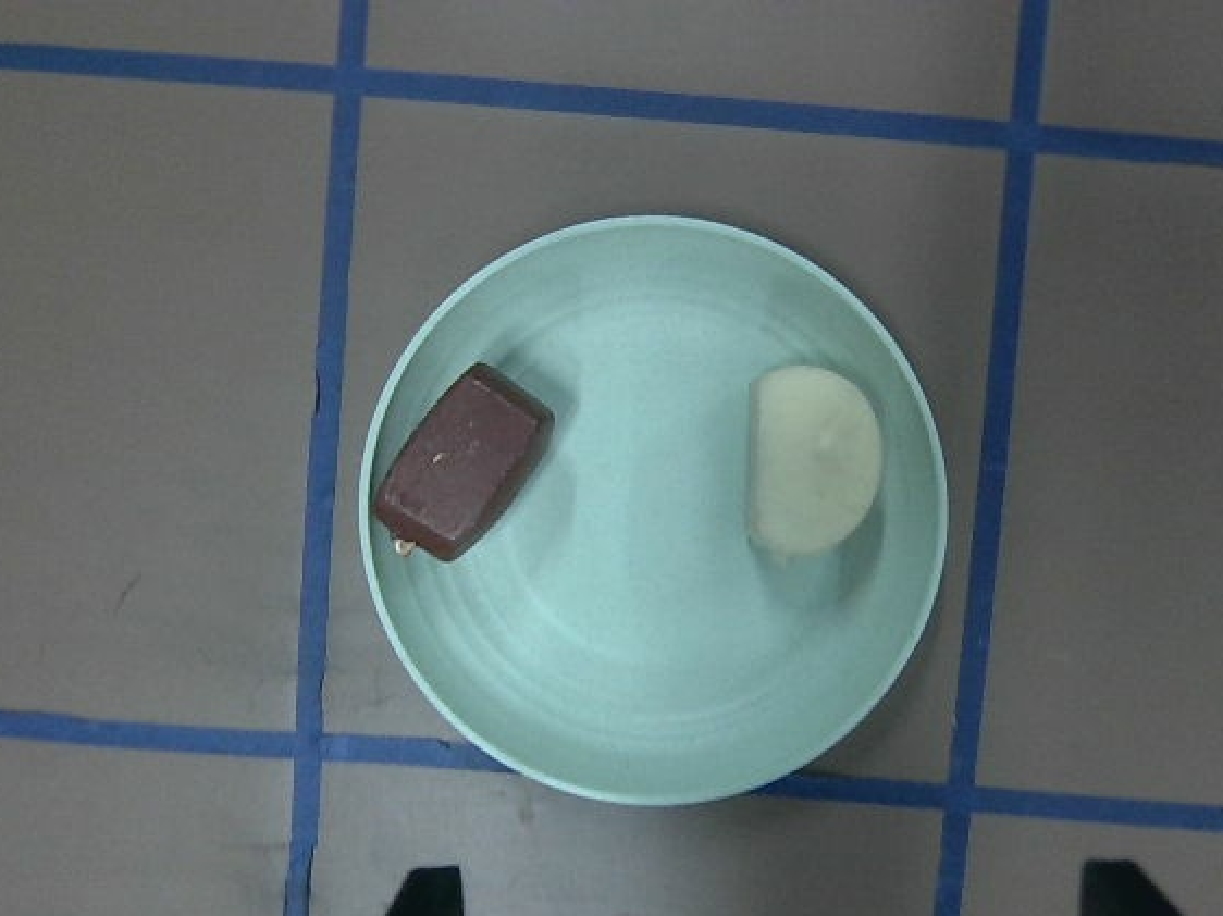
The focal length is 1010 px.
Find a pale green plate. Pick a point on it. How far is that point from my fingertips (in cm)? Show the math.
Where the fingertips would meet: pixel (764, 887), depth ~ 16.0 cm
Pale green plate: pixel (610, 642), depth ~ 36.7 cm
Forward = object depth - fingertip depth = 36.7 - 16.0 = 20.7 cm
Right of the fingertips ~ -4.1 cm
Down from the fingertips ~ -1.4 cm
Distance = sqrt(forward**2 + right**2 + down**2) = sqrt(20.7**2 + (-4.1)**2 + (-1.4)**2) = 21.1 cm
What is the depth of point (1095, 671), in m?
0.371
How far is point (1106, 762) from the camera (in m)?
0.373
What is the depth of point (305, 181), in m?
0.360
